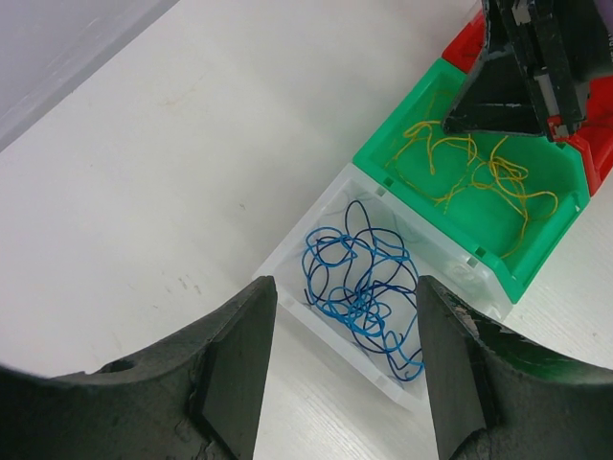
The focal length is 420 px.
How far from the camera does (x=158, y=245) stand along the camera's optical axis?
1.378 ft

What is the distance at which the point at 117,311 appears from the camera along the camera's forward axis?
1.350 feet

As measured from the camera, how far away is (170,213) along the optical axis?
425 millimetres

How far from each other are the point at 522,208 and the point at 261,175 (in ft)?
0.84

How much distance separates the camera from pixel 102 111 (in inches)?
18.04

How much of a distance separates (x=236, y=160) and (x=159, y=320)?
171mm

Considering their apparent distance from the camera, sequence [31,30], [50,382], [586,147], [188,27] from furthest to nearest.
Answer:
1. [188,27]
2. [31,30]
3. [586,147]
4. [50,382]

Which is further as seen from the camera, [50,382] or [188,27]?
[188,27]

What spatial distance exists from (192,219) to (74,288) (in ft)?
0.42

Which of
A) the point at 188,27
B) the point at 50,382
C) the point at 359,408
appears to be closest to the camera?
the point at 50,382

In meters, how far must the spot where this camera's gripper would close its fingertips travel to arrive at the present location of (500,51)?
0.18

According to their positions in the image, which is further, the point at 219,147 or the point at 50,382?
the point at 219,147

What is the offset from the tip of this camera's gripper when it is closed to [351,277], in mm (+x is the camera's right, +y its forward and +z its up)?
(29, 233, -25)

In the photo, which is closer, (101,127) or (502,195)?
(502,195)

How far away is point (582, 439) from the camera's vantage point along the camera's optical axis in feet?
0.15

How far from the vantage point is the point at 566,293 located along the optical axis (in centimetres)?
36.0

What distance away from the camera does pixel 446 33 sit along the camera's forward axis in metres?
0.43

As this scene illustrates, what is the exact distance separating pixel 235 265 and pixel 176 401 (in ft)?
1.12

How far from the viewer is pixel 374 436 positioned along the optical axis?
359 mm

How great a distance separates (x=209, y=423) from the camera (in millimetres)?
81

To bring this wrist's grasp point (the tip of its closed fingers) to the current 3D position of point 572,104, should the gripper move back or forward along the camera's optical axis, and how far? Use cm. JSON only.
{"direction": "forward", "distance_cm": 6.4}

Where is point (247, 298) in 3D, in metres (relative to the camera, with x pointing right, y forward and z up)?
(-0.016, 0.119, -0.019)

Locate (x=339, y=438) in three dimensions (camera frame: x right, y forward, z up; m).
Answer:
(0.030, 0.362, -0.184)

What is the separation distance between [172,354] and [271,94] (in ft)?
1.28

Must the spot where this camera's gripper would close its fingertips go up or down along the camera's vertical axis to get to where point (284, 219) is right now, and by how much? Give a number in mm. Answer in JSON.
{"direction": "up", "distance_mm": 29}

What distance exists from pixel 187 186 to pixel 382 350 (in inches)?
9.77

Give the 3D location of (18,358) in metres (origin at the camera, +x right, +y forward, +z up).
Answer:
(-0.267, 0.414, -0.121)
